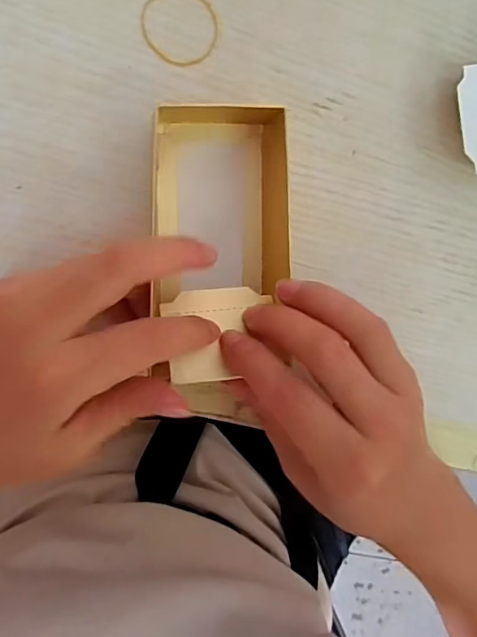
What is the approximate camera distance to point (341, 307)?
19.0 centimetres

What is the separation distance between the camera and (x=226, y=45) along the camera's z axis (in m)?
0.215

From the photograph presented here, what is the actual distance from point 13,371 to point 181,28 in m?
0.167

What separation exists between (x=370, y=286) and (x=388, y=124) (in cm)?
8.4

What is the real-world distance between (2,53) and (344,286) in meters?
0.196

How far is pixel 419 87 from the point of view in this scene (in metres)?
0.239

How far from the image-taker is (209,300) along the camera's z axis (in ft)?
0.710

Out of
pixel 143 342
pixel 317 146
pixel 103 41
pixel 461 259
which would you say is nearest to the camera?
pixel 143 342

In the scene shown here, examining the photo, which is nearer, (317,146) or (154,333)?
(154,333)

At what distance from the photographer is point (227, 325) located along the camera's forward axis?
0.215 m

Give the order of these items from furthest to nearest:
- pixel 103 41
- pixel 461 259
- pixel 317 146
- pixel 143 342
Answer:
1. pixel 461 259
2. pixel 317 146
3. pixel 103 41
4. pixel 143 342

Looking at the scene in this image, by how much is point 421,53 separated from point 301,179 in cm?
9.1

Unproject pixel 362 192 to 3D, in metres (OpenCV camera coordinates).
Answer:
(0.063, -0.065, 0.243)

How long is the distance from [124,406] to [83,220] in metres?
0.088

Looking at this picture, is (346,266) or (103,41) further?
(346,266)

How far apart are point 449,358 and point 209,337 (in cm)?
14.6

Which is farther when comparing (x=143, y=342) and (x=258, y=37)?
(x=258, y=37)

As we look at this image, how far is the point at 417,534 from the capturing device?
9.41 inches

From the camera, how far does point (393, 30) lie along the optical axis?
0.232m

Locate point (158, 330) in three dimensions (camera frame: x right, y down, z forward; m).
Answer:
(-0.029, 0.004, 0.175)

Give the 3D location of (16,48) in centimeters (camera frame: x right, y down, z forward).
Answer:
(-9.9, -12.0, 19.7)

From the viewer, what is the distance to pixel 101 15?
0.201 m

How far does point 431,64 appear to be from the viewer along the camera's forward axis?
9.39 inches
